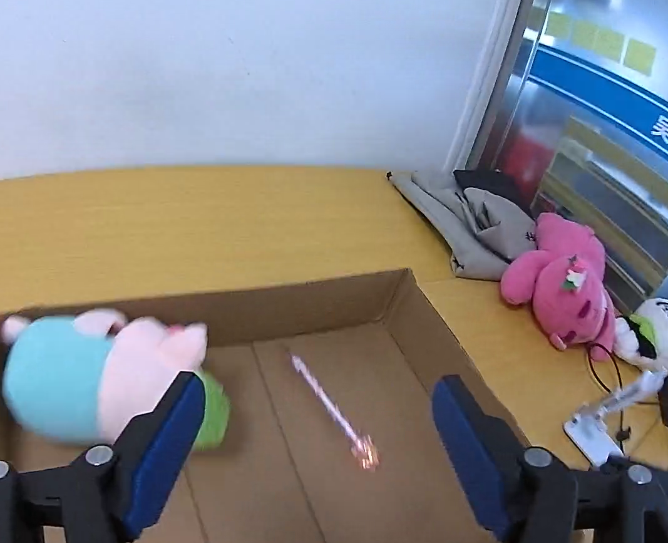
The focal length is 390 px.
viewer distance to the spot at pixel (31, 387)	20.3 centimetres
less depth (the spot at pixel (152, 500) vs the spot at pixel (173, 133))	the spot at pixel (152, 500)
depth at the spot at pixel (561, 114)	75.3 centimetres
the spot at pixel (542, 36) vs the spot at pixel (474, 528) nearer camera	the spot at pixel (474, 528)
